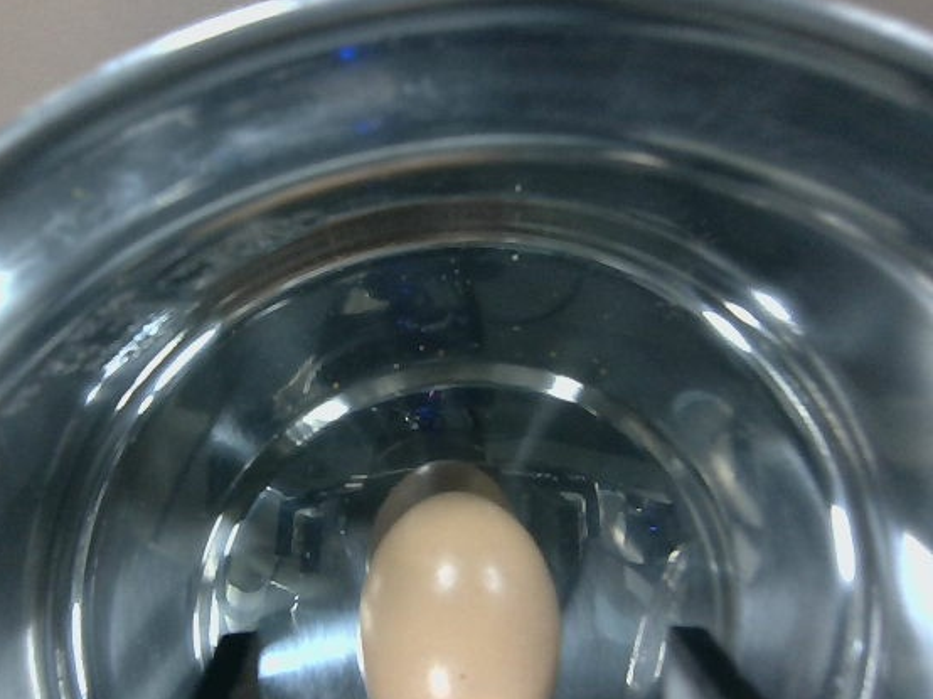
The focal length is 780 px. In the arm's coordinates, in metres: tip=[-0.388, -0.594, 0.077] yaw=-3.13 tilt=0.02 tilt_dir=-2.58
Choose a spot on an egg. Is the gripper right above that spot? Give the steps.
Egg: pixel (458, 603)
Spot straight below the gripper: (458, 659)
Gap right in the picture ≈ 0.000 m
Gap up in the picture ≈ 0.013 m
Picture right, in the arm's axes = (cos(yaw), sin(yaw)) = (cos(-3.13), sin(-3.13)) = (-1.000, -0.012)
Picture up, in the arm's axes = (-sin(yaw), cos(yaw)) = (0.012, -1.000)
Move = gap right × picture right + gap up × picture up = 0.000 × (-1.000, -0.012) + 0.013 × (0.012, -1.000) = (0.000, -0.013) m
New position = tip + move = (-0.388, -0.594) + (0.000, -0.013) = (-0.388, -0.607) m
Distance to move = √(0.000² + (-0.013)²) = 0.013 m
Lined up (within 0.02 m)? 0.013 < 0.02, so yes
